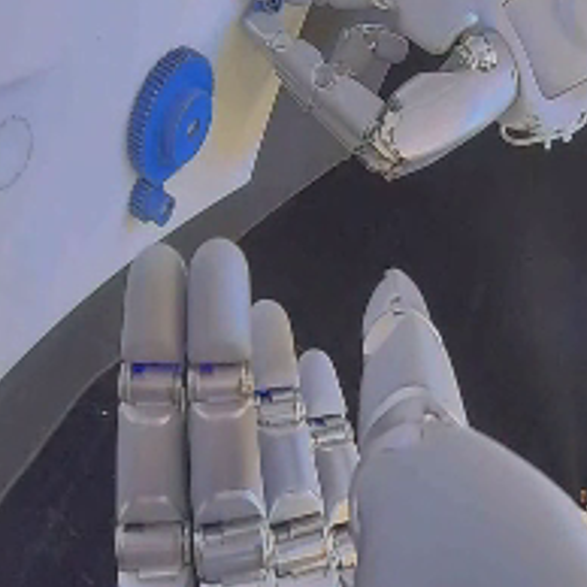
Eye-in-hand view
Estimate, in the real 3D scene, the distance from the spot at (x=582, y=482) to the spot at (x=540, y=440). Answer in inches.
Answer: 8.5 inches
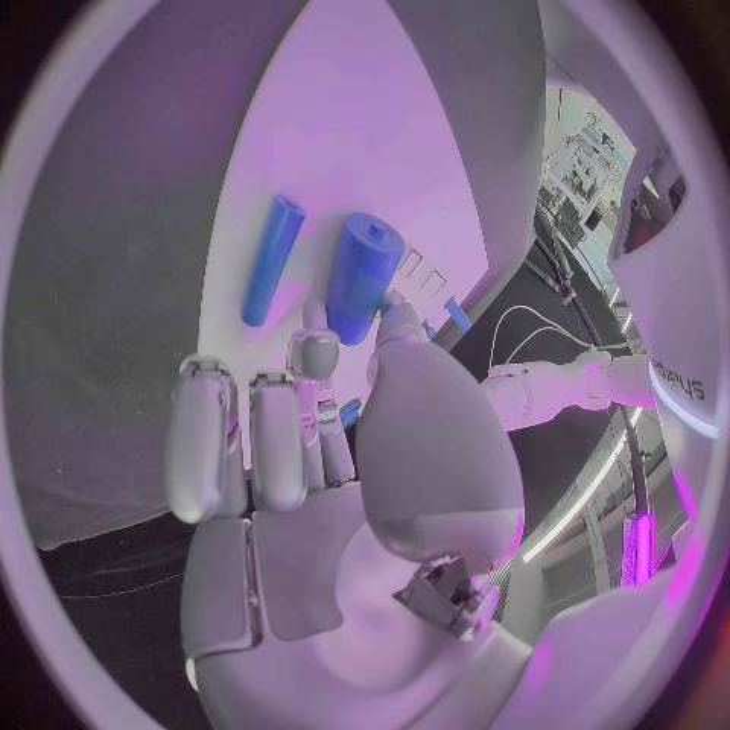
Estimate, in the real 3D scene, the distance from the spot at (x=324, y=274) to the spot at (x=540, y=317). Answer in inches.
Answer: 31.6 inches
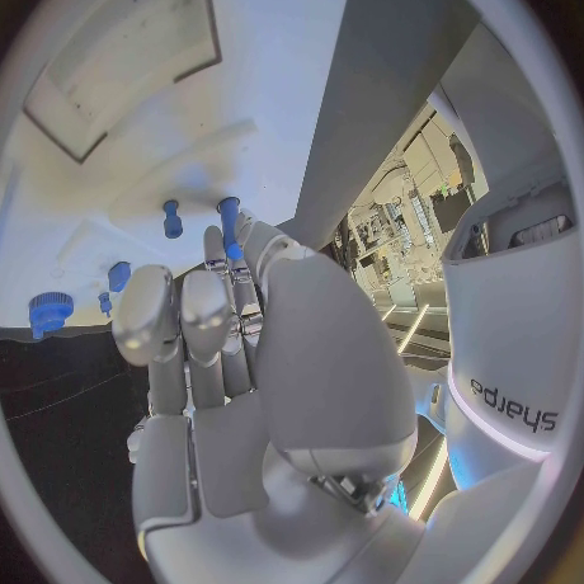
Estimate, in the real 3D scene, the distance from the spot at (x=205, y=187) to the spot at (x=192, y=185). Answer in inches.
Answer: 0.4 inches
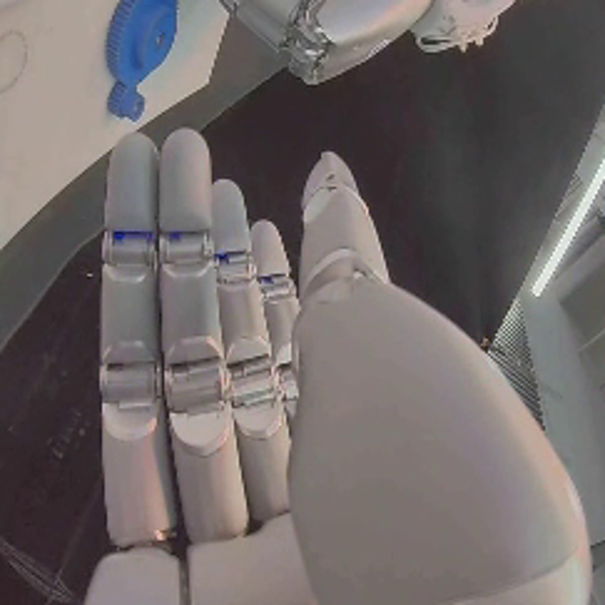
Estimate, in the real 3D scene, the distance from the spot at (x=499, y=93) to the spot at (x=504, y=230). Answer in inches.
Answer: 14.2 inches
